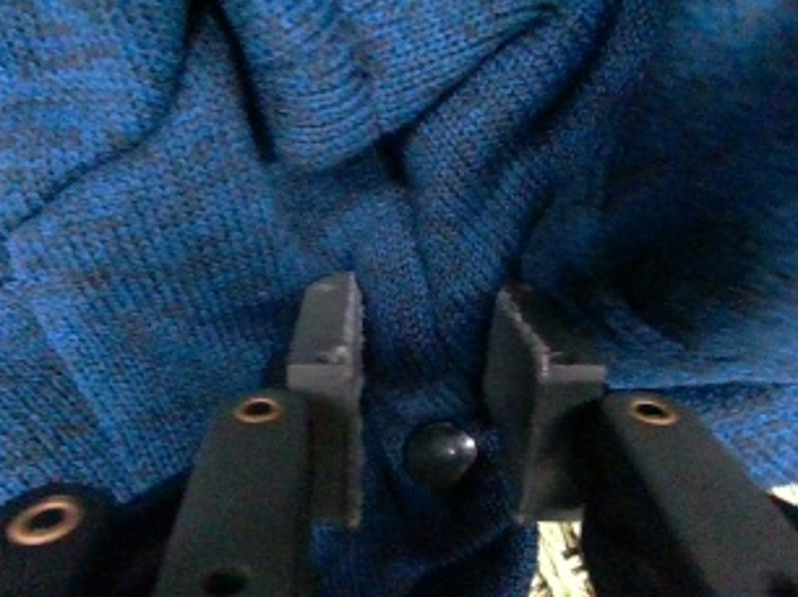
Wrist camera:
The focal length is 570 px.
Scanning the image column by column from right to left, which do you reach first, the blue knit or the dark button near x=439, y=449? The dark button.
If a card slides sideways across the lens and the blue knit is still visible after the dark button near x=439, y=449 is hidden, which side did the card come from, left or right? Right.
